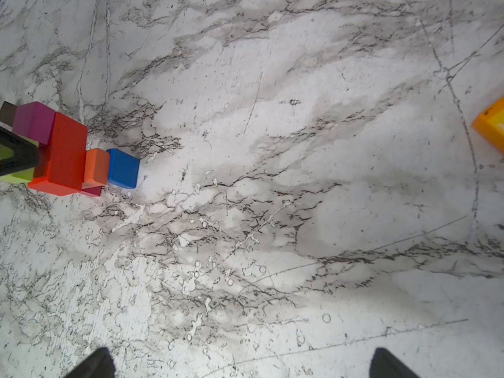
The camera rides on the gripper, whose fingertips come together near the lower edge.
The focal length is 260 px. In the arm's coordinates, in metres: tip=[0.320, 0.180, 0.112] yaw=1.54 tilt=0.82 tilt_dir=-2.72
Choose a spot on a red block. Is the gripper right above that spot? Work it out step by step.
Red block: at (63, 154)
Going straight down, the gripper lands at: (301, 326)
Error right in the picture: about -0.181 m
Error up in the picture: about 0.129 m
Picture right, in the arm's axes = (cos(yaw), sin(yaw)) = (cos(1.54), sin(1.54)) = (0.031, 1.000)
Picture up, in the arm's axes = (-sin(yaw), cos(yaw)) = (-1.000, 0.031)
Move = error right * picture right + error up * picture up = -0.181 * (0.031, 1.000) + 0.129 * (-1.000, 0.031) = (-0.135, -0.177) m
Target = tip + move = (0.320, 0.180) + (-0.135, -0.177) = (0.185, 0.003) m
Length of the move = sqrt((-0.135)^2 + (-0.177)^2) = 0.223 m
Lined up (within 0.02 m)? 0.223 >= 0.02, so no
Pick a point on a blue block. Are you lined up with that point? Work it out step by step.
Blue block: at (123, 169)
Going straight down, the gripper lands at: (301, 326)
Error right in the picture: about -0.162 m
Error up in the picture: about 0.131 m
Picture right, in the arm's axes = (cos(yaw), sin(yaw)) = (cos(1.54), sin(1.54)) = (0.031, 1.000)
Picture up, in the arm's axes = (-sin(yaw), cos(yaw)) = (-1.000, 0.031)
Move = error right * picture right + error up * picture up = -0.162 * (0.031, 1.000) + 0.131 * (-1.000, 0.031) = (-0.136, -0.158) m
Target = tip + move = (0.320, 0.180) + (-0.136, -0.158) = (0.184, 0.022) m
Length of the move = sqrt((-0.136)^2 + (-0.158)^2) = 0.208 m
Lined up (within 0.02 m)? 0.208 >= 0.02, so no
